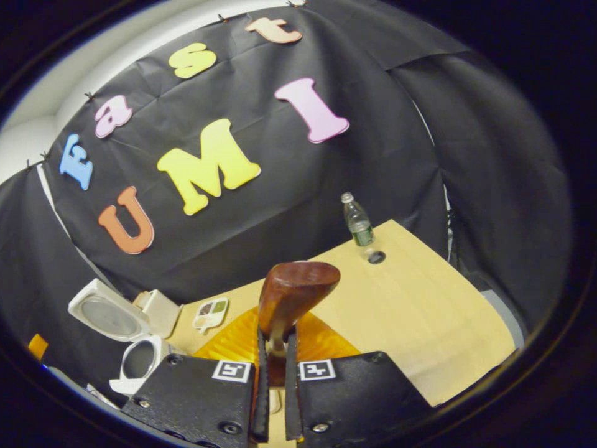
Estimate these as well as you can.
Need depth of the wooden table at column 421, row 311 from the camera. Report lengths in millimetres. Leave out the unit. 338
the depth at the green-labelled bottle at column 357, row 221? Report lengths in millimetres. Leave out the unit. 520
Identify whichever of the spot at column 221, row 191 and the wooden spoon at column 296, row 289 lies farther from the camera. spot at column 221, row 191
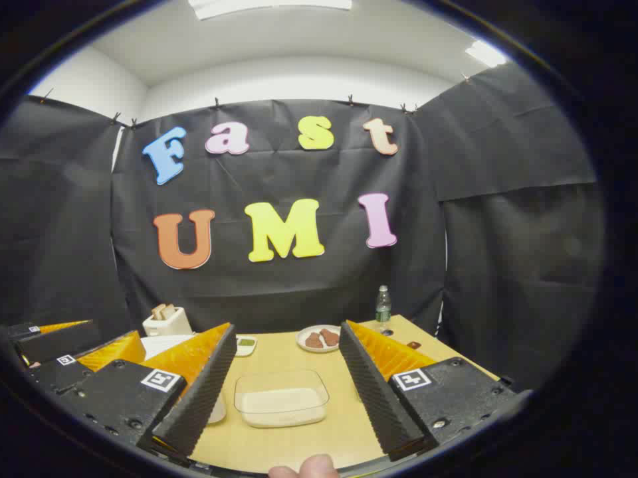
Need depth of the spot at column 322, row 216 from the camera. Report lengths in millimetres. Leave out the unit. 1067
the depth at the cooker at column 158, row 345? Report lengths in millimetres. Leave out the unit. 375
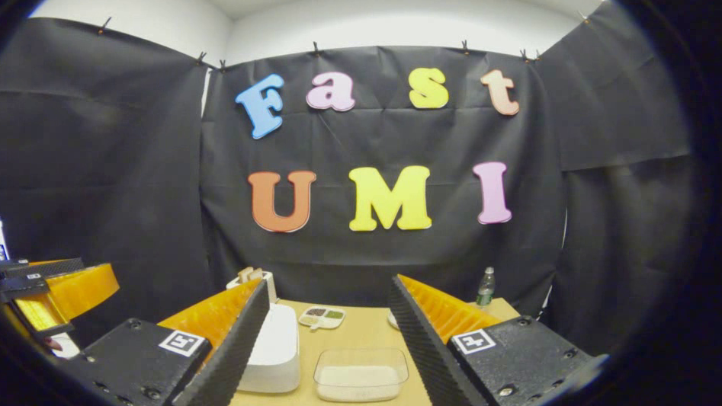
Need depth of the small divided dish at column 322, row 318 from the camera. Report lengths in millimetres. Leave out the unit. 852
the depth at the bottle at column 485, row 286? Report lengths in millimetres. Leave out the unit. 770
